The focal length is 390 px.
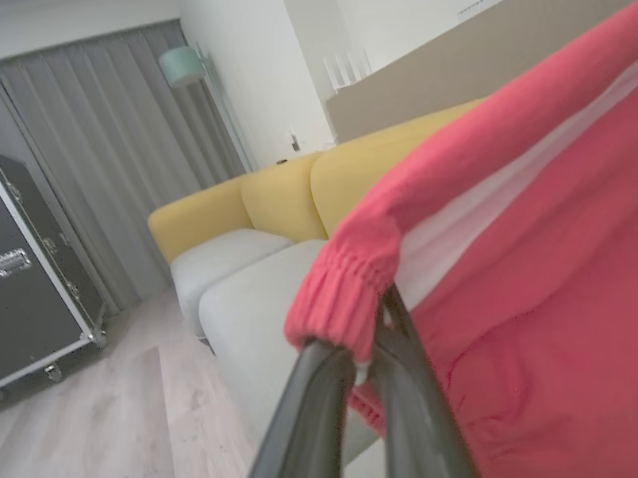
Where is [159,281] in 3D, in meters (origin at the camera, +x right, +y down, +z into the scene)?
(-1.346, 0.368, 3.448)

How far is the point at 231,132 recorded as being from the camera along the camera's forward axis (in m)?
3.587

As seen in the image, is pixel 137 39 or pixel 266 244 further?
pixel 137 39

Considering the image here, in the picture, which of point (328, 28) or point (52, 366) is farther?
point (52, 366)

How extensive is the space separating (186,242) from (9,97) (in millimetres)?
1754

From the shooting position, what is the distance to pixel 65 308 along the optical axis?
222.2 centimetres

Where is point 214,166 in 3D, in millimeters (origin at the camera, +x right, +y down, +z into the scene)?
(-923, -646, 3609)

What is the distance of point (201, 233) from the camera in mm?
2731

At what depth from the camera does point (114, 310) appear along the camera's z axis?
326.0cm

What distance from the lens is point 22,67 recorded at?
3.031 m

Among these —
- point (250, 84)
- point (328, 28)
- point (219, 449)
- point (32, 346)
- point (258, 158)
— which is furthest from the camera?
point (258, 158)

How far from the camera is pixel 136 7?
3.224 m

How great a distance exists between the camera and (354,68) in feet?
6.213

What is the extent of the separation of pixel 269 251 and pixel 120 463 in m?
0.934

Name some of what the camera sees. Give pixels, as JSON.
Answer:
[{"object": "elastic waistband", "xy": [343, 295]}]

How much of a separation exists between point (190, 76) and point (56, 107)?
3.498 ft

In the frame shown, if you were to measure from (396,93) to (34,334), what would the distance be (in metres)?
2.205

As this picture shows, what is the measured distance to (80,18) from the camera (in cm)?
307.8
